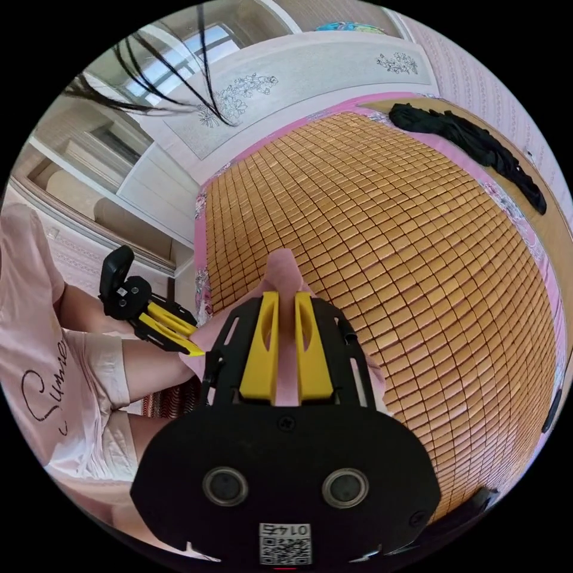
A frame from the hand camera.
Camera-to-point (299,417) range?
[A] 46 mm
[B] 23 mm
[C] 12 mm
A
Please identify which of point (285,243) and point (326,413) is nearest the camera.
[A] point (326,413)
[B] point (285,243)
A
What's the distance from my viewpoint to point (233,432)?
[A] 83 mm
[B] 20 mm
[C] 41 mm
C
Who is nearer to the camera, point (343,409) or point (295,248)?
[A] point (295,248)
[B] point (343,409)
B
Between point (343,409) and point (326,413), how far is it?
6 mm
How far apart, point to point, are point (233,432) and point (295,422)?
20 mm
